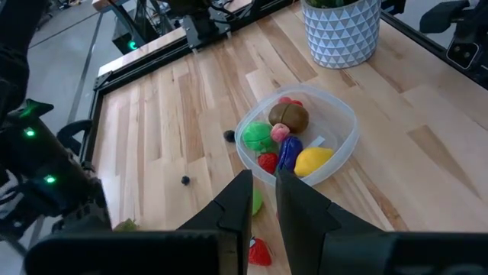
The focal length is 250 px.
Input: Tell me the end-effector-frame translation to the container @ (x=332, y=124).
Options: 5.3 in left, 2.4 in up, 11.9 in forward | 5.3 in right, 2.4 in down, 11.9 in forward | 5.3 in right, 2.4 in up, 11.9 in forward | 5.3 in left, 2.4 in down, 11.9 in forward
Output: 5.3 in right, 2.4 in down, 11.9 in forward
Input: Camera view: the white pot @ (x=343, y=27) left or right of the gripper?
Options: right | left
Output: right
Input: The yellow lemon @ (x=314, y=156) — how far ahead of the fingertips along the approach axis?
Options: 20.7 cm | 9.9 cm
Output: 20.7 cm
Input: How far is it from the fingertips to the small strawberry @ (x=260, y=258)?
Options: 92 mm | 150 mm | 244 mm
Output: 244 mm
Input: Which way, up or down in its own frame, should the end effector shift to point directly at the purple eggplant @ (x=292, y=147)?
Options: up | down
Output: down
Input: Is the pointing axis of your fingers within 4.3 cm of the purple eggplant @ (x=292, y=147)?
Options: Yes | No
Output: No
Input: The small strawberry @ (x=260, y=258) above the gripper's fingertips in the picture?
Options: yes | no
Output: no
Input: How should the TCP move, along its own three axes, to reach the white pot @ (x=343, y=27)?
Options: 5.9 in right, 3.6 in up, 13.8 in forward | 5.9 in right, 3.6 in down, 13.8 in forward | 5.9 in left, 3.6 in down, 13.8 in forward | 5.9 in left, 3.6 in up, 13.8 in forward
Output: 5.9 in right, 3.6 in up, 13.8 in forward
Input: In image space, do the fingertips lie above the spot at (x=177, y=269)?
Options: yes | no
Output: yes
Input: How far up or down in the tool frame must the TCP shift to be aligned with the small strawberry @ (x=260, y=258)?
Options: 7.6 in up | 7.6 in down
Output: 7.6 in down
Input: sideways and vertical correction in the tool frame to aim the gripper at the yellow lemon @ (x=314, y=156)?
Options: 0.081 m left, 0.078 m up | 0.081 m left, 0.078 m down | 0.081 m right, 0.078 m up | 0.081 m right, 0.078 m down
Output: 0.081 m right, 0.078 m down
